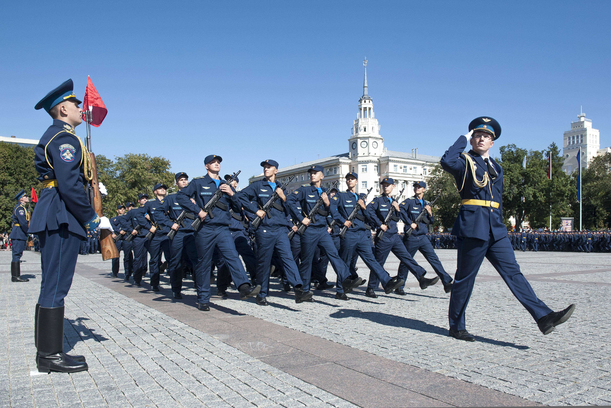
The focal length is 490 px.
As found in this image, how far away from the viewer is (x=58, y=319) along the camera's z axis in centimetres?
436

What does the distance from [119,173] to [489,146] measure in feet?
204

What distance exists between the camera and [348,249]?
920 cm

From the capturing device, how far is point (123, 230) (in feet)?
43.8

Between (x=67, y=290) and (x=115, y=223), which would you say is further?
(x=115, y=223)

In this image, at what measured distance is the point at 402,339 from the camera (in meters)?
5.32

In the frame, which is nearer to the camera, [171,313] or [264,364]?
[264,364]

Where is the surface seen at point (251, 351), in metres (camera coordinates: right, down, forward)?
(-0.53, 1.45, 4.79)

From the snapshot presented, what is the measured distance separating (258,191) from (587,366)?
17.7 ft

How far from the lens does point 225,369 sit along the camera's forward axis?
13.8ft

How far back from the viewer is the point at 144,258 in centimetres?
1134

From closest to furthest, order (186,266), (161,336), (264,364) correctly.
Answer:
1. (264,364)
2. (161,336)
3. (186,266)

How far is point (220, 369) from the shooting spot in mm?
4191

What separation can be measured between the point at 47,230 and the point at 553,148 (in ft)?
260

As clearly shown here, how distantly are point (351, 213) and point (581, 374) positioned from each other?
225 inches

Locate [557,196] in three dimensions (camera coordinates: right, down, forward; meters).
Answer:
(31.41, -0.88, 60.59)

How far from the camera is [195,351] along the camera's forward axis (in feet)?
15.8

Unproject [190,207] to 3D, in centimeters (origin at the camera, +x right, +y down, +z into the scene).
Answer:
(-185, 6, 783)

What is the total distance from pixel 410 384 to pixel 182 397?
1717 mm

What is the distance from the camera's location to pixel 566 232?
106 feet

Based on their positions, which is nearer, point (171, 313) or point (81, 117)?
point (81, 117)

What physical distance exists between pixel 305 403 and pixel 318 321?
311 cm

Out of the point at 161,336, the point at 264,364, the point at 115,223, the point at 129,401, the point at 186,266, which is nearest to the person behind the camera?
the point at 129,401
